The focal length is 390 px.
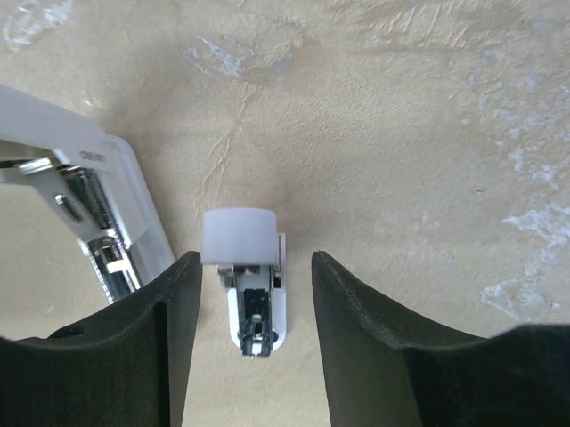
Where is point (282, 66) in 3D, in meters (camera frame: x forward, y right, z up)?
(0.155, -0.001, 0.059)

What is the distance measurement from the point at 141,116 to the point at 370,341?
0.14 meters

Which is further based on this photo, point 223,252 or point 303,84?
point 303,84

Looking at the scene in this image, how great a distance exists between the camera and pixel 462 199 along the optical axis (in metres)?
0.17

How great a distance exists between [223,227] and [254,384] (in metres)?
0.13

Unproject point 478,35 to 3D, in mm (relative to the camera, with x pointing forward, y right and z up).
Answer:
(153, 74, 68)

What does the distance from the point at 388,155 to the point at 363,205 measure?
2.4 centimetres

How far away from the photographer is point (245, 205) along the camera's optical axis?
0.17 meters

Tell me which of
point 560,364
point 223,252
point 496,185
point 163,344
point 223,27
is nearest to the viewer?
point 560,364

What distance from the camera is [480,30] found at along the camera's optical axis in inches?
5.99

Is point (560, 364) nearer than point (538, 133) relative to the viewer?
Yes

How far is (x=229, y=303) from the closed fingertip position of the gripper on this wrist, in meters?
0.04

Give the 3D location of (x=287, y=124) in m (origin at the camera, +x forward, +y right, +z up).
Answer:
(0.162, 0.001, 0.037)

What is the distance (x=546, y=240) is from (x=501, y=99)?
0.225ft

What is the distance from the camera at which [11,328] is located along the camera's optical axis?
195mm

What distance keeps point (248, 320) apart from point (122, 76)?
4.68 inches

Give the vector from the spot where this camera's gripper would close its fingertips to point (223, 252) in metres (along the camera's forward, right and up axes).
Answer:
(-0.041, -0.006, 0.007)

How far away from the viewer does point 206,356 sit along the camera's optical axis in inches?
7.88

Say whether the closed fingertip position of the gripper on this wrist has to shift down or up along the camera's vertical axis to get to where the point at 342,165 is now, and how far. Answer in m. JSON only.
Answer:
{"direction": "up", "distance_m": 0.038}

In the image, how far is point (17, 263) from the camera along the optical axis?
0.598 ft

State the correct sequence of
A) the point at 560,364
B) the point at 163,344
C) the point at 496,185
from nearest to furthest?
the point at 560,364
the point at 163,344
the point at 496,185

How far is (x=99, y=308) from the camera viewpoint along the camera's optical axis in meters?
0.19

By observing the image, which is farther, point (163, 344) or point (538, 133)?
point (538, 133)

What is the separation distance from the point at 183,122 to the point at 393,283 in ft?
0.40

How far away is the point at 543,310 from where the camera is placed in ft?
0.63

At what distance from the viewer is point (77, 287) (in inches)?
7.36

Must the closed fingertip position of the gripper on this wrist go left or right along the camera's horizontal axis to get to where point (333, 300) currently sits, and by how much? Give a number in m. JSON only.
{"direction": "right", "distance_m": 0.024}
